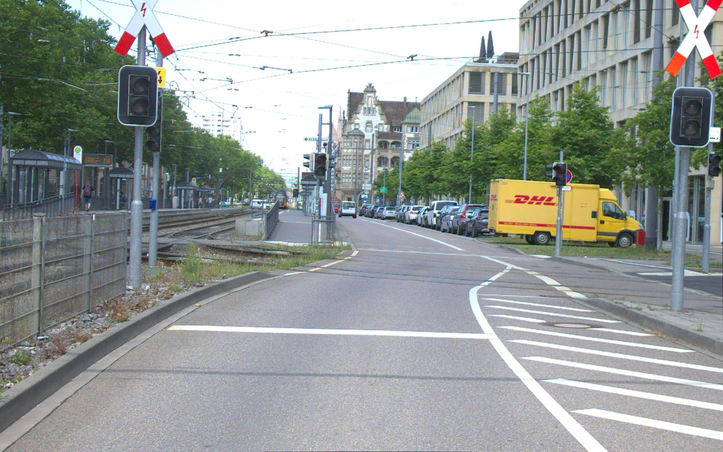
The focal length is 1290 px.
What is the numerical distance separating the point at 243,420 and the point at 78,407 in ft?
4.36

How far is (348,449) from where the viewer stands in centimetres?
771

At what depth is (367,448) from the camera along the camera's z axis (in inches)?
305

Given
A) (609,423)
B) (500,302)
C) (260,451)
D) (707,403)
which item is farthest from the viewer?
(500,302)

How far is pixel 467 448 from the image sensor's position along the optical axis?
308 inches

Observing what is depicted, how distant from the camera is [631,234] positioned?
186 feet

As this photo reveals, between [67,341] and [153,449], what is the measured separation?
3.76 meters

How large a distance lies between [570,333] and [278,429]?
7110mm

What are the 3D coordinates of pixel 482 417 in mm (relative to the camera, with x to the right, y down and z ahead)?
(852, 1346, 8922)

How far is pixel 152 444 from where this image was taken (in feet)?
25.7

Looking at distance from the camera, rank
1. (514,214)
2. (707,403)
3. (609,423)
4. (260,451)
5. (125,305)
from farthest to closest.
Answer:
(514,214) > (125,305) > (707,403) > (609,423) > (260,451)

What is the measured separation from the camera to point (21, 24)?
7615 cm

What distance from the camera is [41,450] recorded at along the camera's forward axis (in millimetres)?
7575

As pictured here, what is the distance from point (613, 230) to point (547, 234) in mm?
3000

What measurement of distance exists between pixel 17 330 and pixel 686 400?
5.26 m

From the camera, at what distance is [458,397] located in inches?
386

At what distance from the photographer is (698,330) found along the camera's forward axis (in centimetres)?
1456

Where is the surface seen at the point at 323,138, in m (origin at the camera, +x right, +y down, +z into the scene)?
(-1.28, -2.95, 46.26)

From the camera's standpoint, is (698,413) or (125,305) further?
(125,305)

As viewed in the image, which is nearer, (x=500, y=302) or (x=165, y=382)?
(x=165, y=382)

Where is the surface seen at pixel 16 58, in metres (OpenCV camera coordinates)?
(-21.14, -9.98, 79.56)

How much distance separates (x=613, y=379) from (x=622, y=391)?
64cm

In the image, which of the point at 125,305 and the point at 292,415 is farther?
the point at 125,305
